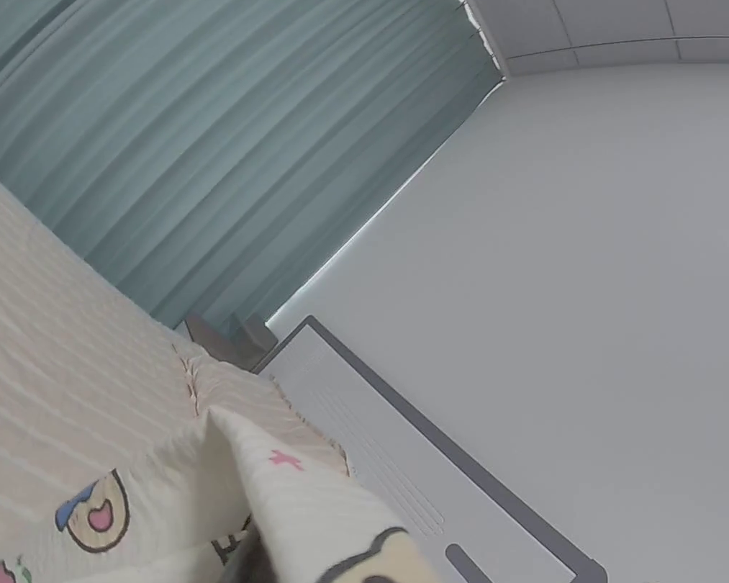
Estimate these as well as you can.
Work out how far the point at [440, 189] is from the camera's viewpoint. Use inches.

It's 72.5 inches away.

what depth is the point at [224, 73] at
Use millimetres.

It's roughly 1448 millimetres from the lens.

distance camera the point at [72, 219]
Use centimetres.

Somewhere near 128.6 centimetres.

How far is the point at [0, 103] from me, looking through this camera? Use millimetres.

Estimated at 971 millimetres.

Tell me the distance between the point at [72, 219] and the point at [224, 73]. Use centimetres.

~94.3 centimetres

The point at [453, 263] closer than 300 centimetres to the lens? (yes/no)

Yes.

